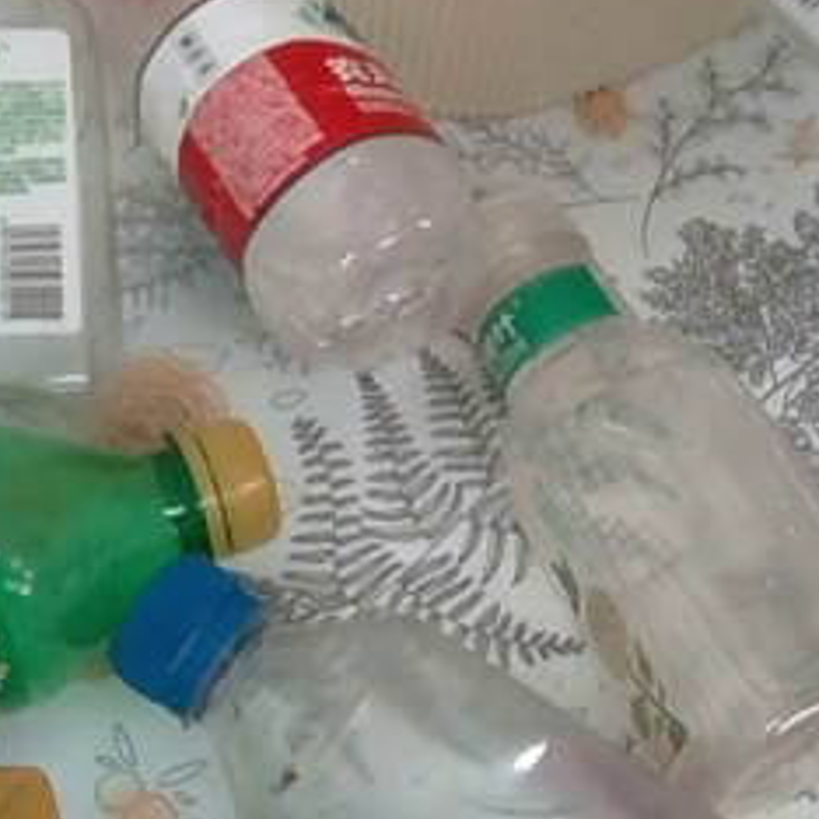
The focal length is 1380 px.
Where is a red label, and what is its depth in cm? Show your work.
Location: (302, 103)
Endpoints: (191, 197), (384, 70)
Size in pixels = sqrt((384 - 191)**2 + (197 - 70)**2) = 231 px
True size ~ 5.7 cm
Depth = focal length * true size / size in pixels = 1380 * 5.7 / 231 = 34.1 cm
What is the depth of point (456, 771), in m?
0.268
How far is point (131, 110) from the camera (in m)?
0.395
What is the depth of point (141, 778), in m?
0.307
